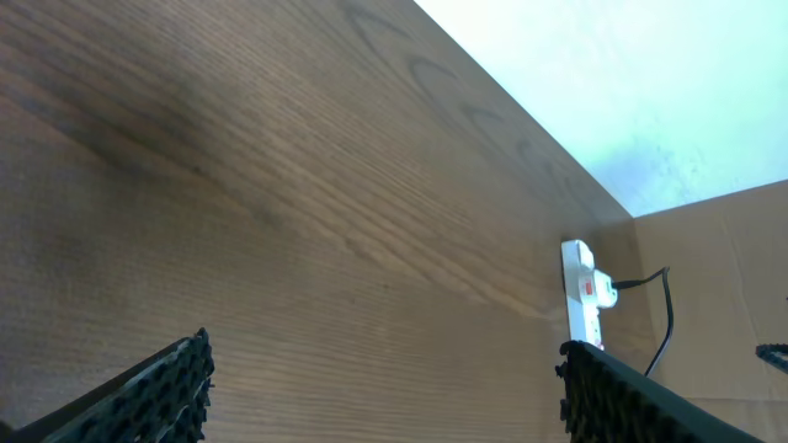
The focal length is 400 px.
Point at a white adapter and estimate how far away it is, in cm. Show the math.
Pixel: (592, 294)
Opposite edges: (567, 296), (617, 291)
Size in the image = sqrt((617 - 567)^2 + (296 - 291)^2) = 50 px
Physical size ≈ 7.2 cm
Distance from the camera = focal length * physical size / size in the image = 400 * 7.2 / 50 = 57.6 cm
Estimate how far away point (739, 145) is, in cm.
73.6
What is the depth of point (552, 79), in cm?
61.9
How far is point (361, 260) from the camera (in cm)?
33.5
